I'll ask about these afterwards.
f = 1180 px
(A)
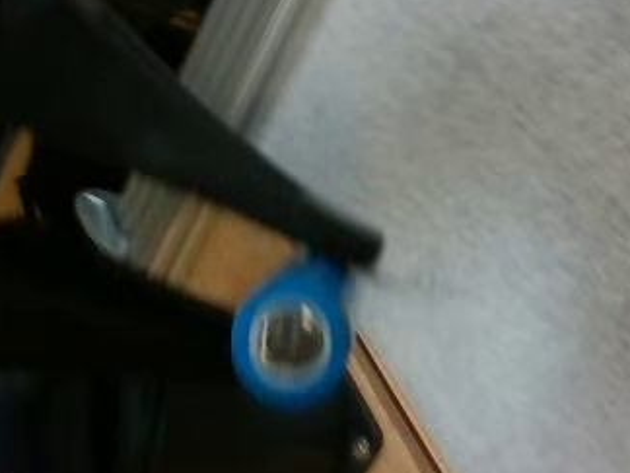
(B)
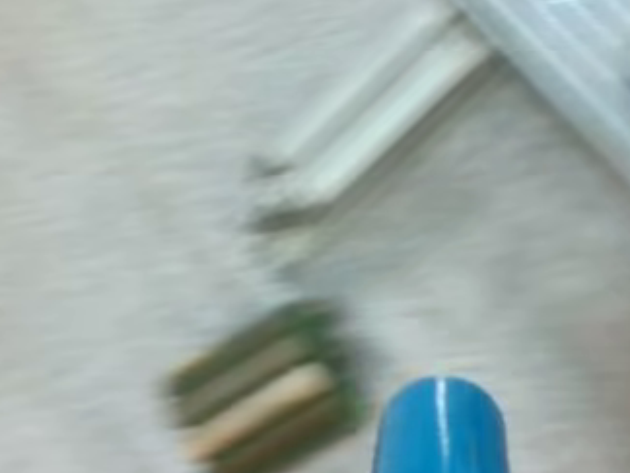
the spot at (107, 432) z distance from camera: 339 mm.
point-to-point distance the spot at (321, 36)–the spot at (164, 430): 121 mm.
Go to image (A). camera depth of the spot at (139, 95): 191 mm.
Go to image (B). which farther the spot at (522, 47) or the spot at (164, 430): The spot at (164, 430).
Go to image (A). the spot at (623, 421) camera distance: 348 mm.
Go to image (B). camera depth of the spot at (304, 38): 344 mm.
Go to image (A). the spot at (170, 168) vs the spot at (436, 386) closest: The spot at (170, 168).
